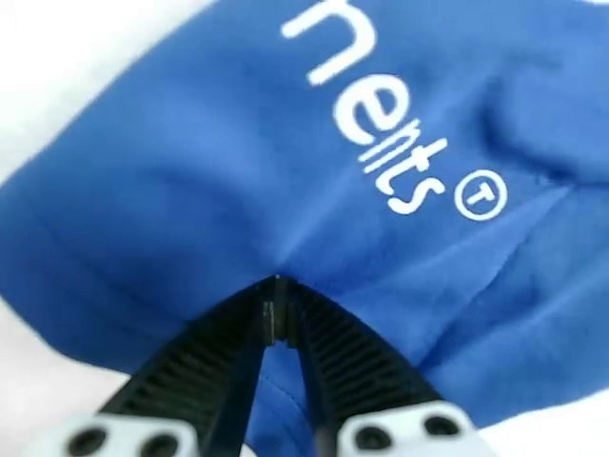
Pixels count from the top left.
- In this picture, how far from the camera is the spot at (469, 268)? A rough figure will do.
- approximately 13cm
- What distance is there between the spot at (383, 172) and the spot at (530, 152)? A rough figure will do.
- approximately 4cm
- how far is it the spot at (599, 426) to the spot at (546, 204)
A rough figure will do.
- approximately 10cm
